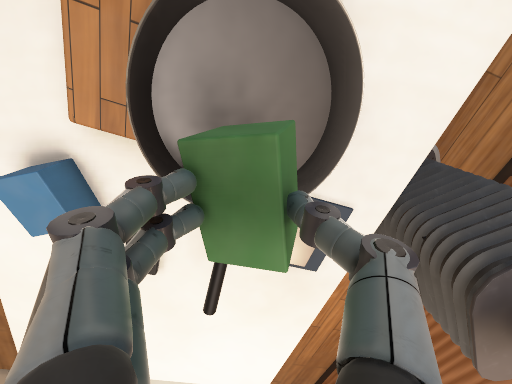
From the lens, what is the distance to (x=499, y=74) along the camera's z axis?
964 mm

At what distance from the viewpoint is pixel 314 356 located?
6.534 ft

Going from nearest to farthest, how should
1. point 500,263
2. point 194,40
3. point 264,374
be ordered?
point 194,40
point 500,263
point 264,374

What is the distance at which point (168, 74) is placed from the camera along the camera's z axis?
8.67 inches

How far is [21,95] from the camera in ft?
0.88

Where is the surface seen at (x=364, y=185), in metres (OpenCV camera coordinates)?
(0.187, -0.011, 0.351)

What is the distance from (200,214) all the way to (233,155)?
4.3 cm

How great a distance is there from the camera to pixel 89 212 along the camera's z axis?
7.0 cm

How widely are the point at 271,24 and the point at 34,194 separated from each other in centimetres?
36.2

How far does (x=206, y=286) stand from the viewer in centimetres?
44.1

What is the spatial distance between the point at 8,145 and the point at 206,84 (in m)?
0.31

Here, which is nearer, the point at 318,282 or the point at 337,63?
the point at 337,63

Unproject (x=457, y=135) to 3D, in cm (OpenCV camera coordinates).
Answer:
(107.4, -30.1, 108.5)

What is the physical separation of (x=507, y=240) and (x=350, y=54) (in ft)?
1.74

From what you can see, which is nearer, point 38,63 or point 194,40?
point 194,40

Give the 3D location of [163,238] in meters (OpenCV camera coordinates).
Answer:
(-0.047, 0.023, 0.102)

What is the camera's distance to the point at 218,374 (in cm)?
60.6

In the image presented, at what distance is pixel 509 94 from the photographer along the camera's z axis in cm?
100.6

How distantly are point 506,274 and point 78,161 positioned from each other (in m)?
0.77

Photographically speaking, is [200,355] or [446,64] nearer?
[446,64]

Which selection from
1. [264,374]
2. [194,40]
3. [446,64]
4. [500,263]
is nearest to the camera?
[194,40]

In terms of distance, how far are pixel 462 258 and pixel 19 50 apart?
0.83 m

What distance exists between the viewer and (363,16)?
0.25 m
